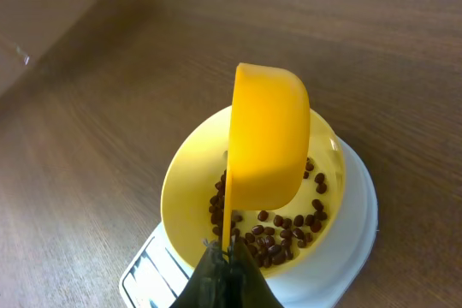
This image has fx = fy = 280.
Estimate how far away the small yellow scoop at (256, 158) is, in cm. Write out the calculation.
True size ≈ 2.8 cm
Edges: (227, 156), (305, 163)
Apparent size = √((305 - 227)² + (163 - 156)²) = 78 px
Distance from the camera = focal length · true size / apparent size = 280 · 2.8 / 78 = 10.1 cm
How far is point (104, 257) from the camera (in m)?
0.300
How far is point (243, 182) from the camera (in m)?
0.099
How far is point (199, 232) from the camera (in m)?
0.195
